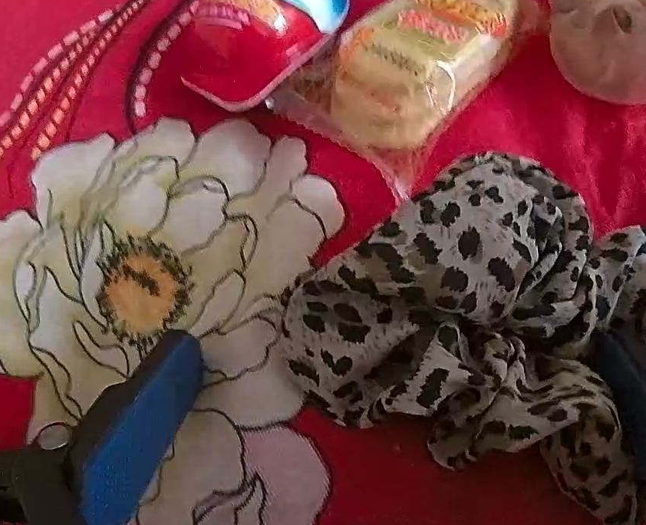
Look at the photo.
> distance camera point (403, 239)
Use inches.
Roughly 3.5 inches.
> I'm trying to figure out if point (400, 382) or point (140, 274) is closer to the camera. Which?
Point (400, 382) is closer to the camera.
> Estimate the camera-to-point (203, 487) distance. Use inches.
Estimated at 3.8 inches.
